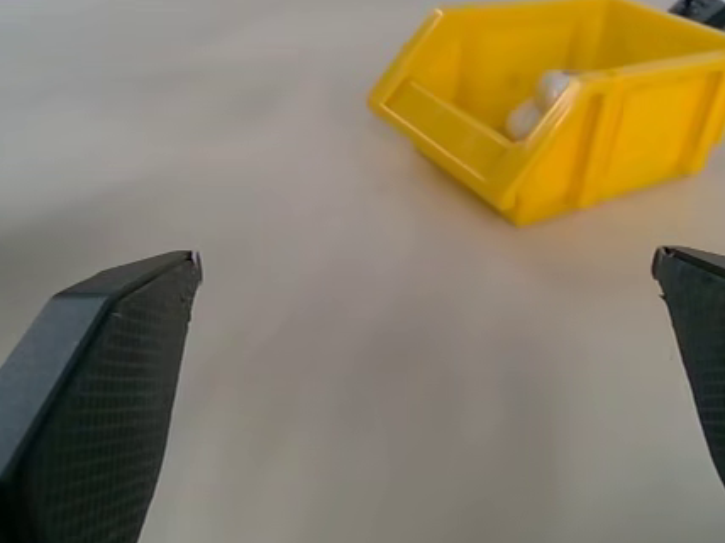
Prompt: How far back from the lens is the surface at (x=468, y=181)? Roughly is fine.
Response: The z-distance from the camera to the surface at (x=468, y=181) is 320 millimetres.

Prompt: Which of these is closer to the viewer: the surface at (x=615, y=39) or the surface at (x=671, y=313)?
Response: Looking at the surface at (x=615, y=39) and the surface at (x=671, y=313), the camera sits closer to the surface at (x=671, y=313).

Prompt: Are the camera and the surface at (x=295, y=532) more than 300 millimetres apart? Yes or no?
Response: no

Prompt: Tell me the distance from the viewpoint to the surface at (x=94, y=405). Roughly is fine.
Response: The estimated depth of the surface at (x=94, y=405) from the camera is 68 millimetres.

Prompt: What's the 3D distance the surface at (x=44, y=361) to the surface at (x=671, y=313)? Roughly is fine.
Response: Going straight from the surface at (x=44, y=361) to the surface at (x=671, y=313) covers 84 millimetres.

Prompt: What's the range from the camera to the surface at (x=500, y=16)? Roughly is fine.
Response: The surface at (x=500, y=16) appears at a camera distance of 368 millimetres.

